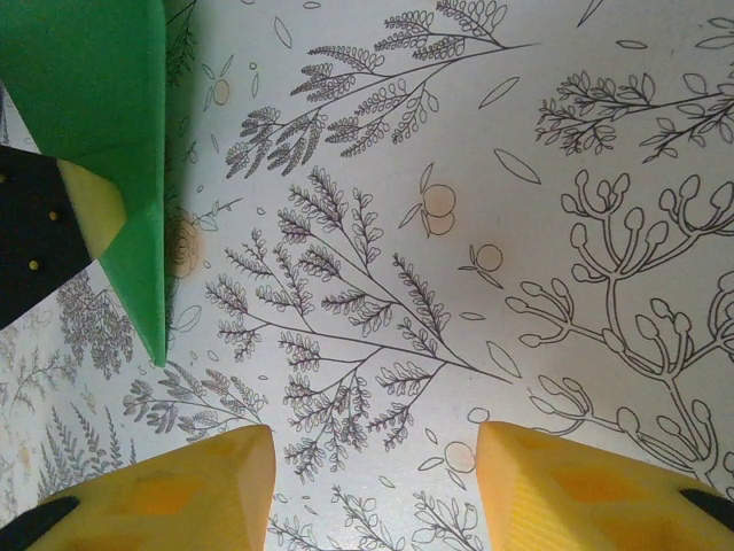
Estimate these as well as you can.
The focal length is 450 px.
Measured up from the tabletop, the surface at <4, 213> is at 6.1 centimeters.
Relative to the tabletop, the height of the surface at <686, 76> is 0.0 centimeters.
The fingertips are 3.5 centimeters off the tabletop.
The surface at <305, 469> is 0.0 centimeters above the tabletop.
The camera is 11.0 centimeters above the tabletop.
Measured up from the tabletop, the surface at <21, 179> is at 5.6 centimeters.
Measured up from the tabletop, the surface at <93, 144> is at 1.7 centimeters.
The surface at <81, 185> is 3.8 centimeters above the tabletop.
